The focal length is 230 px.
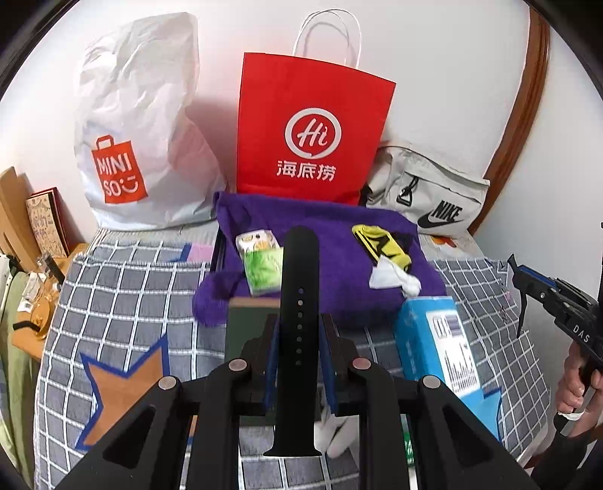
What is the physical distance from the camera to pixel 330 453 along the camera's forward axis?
0.17 meters

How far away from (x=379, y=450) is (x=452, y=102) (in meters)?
0.64

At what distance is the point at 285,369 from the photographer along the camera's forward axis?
0.341ft

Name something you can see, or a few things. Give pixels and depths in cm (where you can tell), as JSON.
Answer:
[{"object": "blue box", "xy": [437, 343], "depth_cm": 22.0}, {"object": "yellow-and-black pouch", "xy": [381, 241], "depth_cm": 38.0}, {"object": "grey checked blanket", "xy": [124, 302], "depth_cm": 24.2}, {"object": "red paper bag", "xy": [309, 128], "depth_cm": 30.3}, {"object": "purple towel", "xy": [320, 234]}, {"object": "white Miniso bag", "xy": [140, 124], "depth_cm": 18.5}]

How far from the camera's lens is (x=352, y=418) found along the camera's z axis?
0.17 meters

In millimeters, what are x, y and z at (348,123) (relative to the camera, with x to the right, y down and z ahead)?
(77, -211, 300)

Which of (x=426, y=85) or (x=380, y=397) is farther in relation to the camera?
(x=426, y=85)

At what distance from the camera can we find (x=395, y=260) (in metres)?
0.33

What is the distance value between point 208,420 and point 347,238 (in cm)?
36.5

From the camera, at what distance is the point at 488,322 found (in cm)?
32.1

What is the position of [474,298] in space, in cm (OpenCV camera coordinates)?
(35.9, 7.3, 36.5)

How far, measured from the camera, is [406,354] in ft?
0.82

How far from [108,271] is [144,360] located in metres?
0.15

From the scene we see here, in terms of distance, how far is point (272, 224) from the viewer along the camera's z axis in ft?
1.25

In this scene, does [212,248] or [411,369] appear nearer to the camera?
[411,369]

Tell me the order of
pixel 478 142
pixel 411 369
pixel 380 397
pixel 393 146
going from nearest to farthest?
pixel 380 397 → pixel 411 369 → pixel 393 146 → pixel 478 142

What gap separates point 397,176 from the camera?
0.40 m

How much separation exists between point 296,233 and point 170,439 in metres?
0.11
